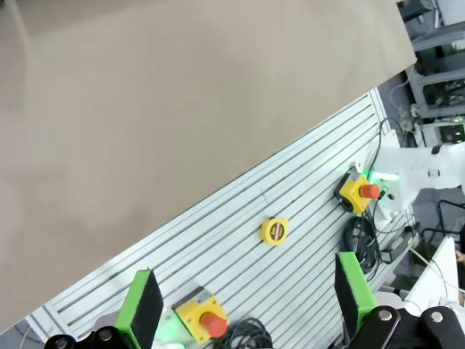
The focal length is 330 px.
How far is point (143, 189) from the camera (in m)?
0.417
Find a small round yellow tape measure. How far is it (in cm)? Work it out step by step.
Position in the image: (275, 228)
Endpoints: (274, 218), (274, 245)
Size in the image = 245 - 218 = 27 px
Real size ~ 5.8 cm
Depth = focal length * real size / size in the image = 330 * 5.8 / 27 = 70.9 cm
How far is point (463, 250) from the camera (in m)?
2.368
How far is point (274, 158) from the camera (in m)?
0.710
